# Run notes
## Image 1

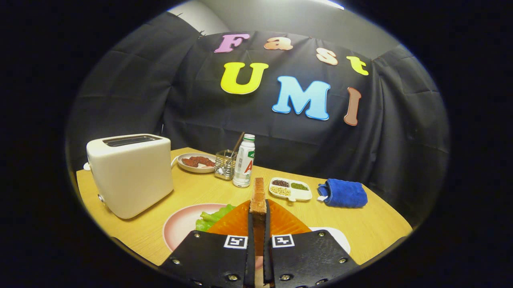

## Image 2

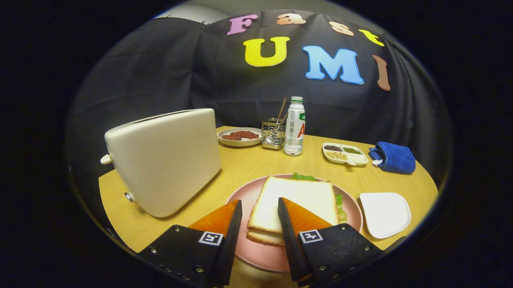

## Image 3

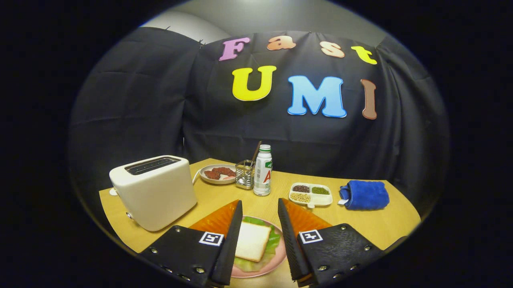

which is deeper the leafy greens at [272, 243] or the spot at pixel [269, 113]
The spot at pixel [269, 113].
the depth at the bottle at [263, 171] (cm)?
About 42.5 centimeters.
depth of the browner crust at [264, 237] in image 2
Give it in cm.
About 12.2 centimeters.
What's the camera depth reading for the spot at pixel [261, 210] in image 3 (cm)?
About 37.7 centimeters.
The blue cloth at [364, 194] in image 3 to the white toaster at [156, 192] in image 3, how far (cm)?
About 58.9 centimeters.
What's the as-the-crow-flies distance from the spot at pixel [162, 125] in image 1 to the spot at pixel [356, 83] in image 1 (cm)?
About 161.0 centimeters.
